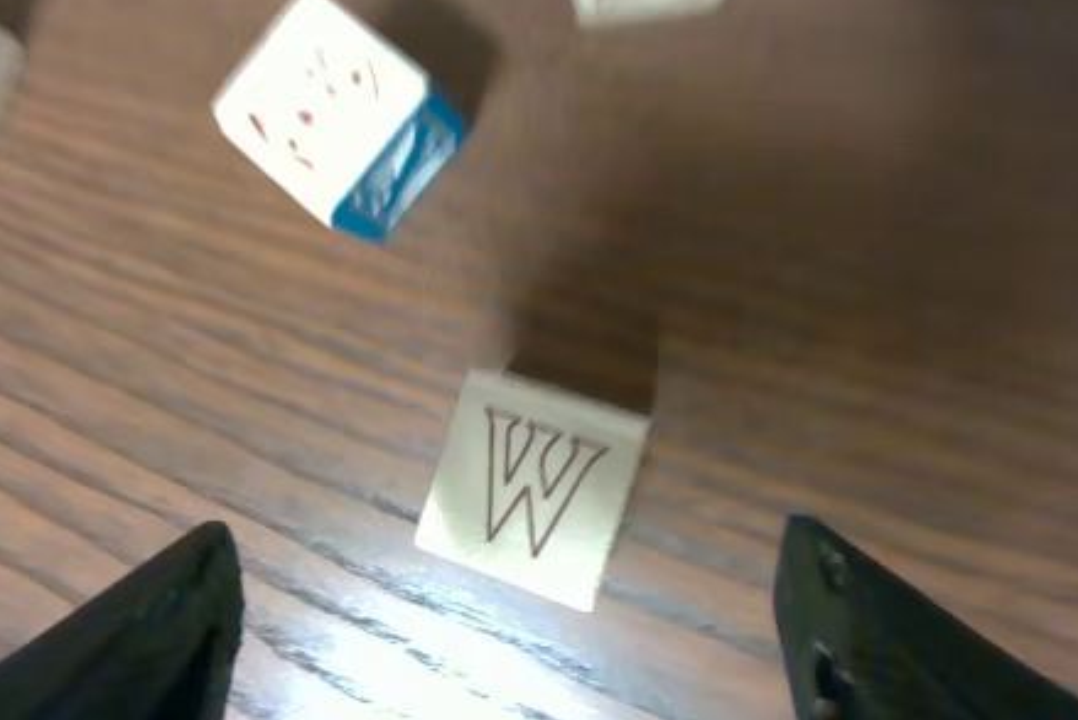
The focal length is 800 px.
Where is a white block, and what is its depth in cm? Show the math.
Position in the image: (335, 114)
Opposite edges: (253, 49), (423, 187)
Apparent size = sqrt((423 - 253)^2 + (187 - 49)^2) = 219 px
Physical size ≈ 4.1 cm
Distance from the camera = focal length * physical size / apparent size = 800 * 4.1 / 219 = 15.0 cm
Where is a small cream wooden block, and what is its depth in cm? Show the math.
Position in the image: (536, 473)
Opposite edges: (502, 577), (560, 392)
Apparent size = sqrt((560 - 502)^2 + (577 - 392)^2) = 194 px
Physical size ≈ 3.1 cm
Distance from the camera = focal length * physical size / apparent size = 800 * 3.1 / 194 = 12.8 cm
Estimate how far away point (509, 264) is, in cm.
16.3
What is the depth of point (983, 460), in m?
0.142
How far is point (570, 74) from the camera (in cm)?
16.4
